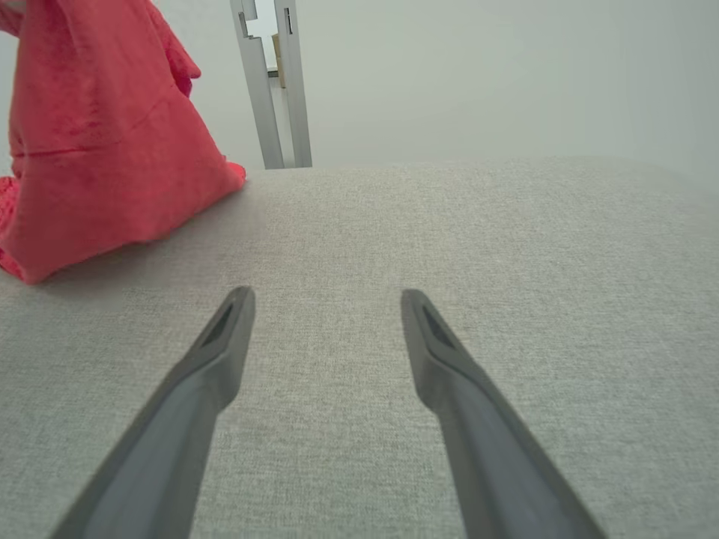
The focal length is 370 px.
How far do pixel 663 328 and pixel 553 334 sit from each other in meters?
0.059

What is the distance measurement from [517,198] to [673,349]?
0.160 meters

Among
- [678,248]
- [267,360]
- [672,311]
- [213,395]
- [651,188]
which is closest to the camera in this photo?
[213,395]

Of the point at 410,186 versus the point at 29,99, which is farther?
the point at 410,186

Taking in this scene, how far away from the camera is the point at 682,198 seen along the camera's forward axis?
1.080ft

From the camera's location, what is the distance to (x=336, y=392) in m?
0.178

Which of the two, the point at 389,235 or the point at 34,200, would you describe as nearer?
the point at 34,200

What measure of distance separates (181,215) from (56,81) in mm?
118

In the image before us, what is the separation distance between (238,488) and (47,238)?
0.640 feet

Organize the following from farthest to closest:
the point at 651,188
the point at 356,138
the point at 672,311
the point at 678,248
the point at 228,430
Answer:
the point at 356,138
the point at 651,188
the point at 678,248
the point at 672,311
the point at 228,430

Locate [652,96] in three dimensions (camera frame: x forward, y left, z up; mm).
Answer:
(639, -473, 280)

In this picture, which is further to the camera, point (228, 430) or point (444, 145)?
point (444, 145)

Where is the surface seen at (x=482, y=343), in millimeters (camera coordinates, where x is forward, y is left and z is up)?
(201, -63, -38)

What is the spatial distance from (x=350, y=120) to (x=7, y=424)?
2.016 ft

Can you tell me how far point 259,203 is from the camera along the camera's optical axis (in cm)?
32.3

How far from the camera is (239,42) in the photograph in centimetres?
57.2

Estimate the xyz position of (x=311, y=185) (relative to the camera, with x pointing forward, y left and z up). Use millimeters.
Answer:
(356, 47, 82)

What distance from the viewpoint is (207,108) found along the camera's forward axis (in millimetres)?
632

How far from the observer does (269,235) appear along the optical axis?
0.914 feet

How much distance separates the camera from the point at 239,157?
27.08 inches

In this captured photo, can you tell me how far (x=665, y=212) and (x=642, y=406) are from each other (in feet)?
0.659

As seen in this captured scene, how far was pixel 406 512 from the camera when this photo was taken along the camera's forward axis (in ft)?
0.468

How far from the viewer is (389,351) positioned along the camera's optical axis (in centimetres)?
19.6
